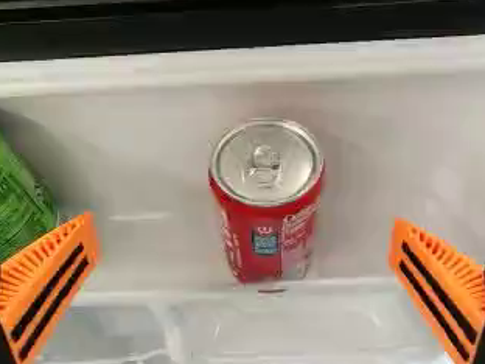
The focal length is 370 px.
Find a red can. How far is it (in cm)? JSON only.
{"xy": [266, 170], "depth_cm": 17.5}
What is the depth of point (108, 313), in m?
0.307
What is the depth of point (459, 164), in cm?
22.4
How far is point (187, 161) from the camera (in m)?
0.227
